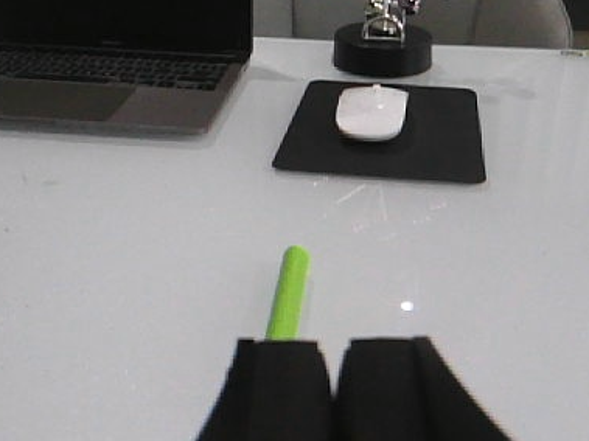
far object the surface at 283,24 vs the surface at 286,55: surface at 283,24
proximity winner the surface at 468,2 vs the surface at 179,201: surface at 179,201
the surface at 84,163 z-depth (inches): 23
